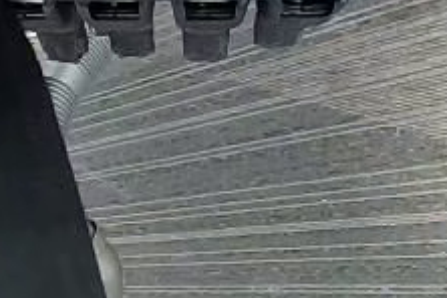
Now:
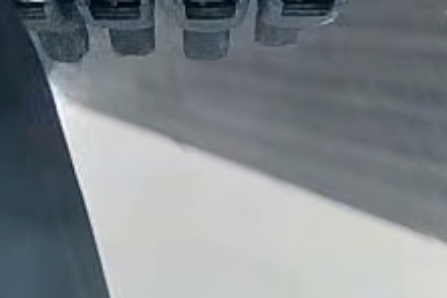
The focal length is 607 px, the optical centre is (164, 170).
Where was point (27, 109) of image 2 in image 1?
on the gripper
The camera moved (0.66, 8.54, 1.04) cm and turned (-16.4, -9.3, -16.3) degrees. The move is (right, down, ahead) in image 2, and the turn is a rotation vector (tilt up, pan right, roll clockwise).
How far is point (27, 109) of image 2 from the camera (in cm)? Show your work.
Same point in image 1: it moves with the camera, so can't triangulate
Depth by eye ≈ 6.5 cm
